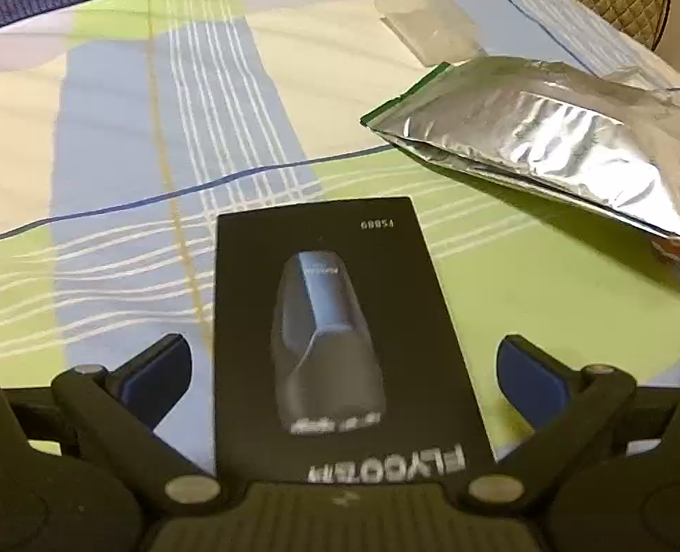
### What's the distance from my viewpoint to the point at (644, 478)? Roughly is fine.
6 centimetres.

### What's the distance from my viewpoint to the point at (613, 38)? Roughly is fine.
35 centimetres.

### What's the distance from my viewpoint to the point at (200, 36)? Roughly is fine.
34 centimetres.

### What's the distance from my viewpoint to the point at (660, 221)? Roughly is fine.
19 centimetres.

### What's the distance from my viewpoint to the point at (160, 209)? Roughly is fine.
25 centimetres.

### What's the distance from my viewpoint to the point at (486, 479)? Roughly is fine.
6 centimetres.

### If I'm looking through this camera, how far away is the point at (106, 16)? Roughly is fine.
36 centimetres.

### If you measured straight from the point at (660, 221) to the point at (200, 36) with a ruler, what would you get? Roughly is fine.
32 centimetres.

